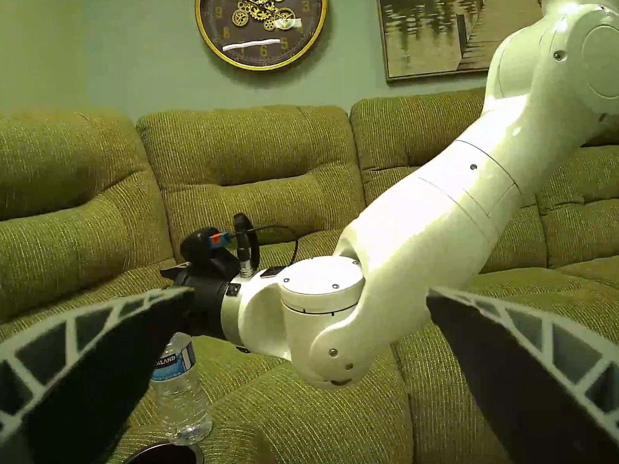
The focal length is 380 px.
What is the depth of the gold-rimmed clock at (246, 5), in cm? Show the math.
Actual size ≈ 59.3 cm
Endpoints: (195, 7), (326, 2)
Apparent size = √((326 - 195)² + (7 - 2)²) = 131 px
Distance from the camera = focal length × actual size / apparent size = 380 × 59.3 / 131 = 172.0 cm
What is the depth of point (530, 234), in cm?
120.5
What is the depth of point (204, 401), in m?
0.47
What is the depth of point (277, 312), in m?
0.34
